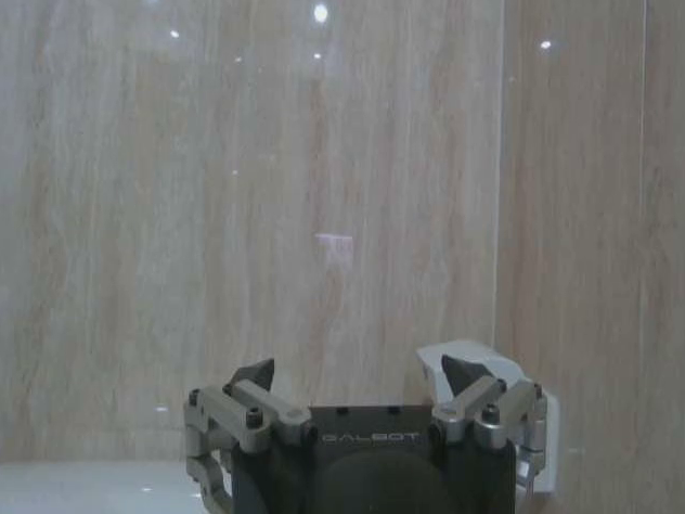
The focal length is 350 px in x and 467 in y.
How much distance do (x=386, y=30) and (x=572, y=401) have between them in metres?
0.490

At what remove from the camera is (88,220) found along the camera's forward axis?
1.710ft

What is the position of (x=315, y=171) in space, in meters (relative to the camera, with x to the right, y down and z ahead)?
(-0.042, -0.101, 0.555)

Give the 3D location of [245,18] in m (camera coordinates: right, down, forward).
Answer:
(-0.155, -0.284, 0.560)

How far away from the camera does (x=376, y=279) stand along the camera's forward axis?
0.550 m

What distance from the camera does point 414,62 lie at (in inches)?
22.91

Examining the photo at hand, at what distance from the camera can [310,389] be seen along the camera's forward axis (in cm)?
53.0

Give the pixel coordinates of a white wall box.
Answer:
(504, 369)

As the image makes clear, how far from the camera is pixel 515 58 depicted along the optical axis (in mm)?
573

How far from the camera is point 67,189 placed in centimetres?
52.0

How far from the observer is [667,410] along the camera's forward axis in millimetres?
310

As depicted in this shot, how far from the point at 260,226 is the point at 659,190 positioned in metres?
0.477

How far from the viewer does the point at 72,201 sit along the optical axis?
0.520 m

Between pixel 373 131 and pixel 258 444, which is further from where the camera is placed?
pixel 373 131

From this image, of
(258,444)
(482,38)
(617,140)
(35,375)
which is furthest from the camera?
(482,38)

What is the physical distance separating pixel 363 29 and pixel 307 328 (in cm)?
37.4

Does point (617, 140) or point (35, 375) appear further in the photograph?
point (35, 375)

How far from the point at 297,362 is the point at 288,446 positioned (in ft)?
1.366
